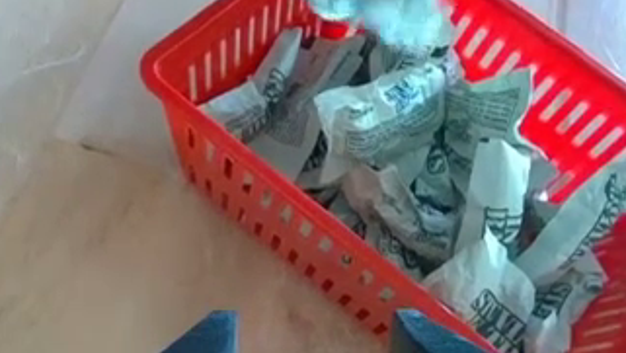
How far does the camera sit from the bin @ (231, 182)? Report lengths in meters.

0.180 m

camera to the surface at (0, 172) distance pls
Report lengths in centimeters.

19.8 cm

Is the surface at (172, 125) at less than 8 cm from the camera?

no

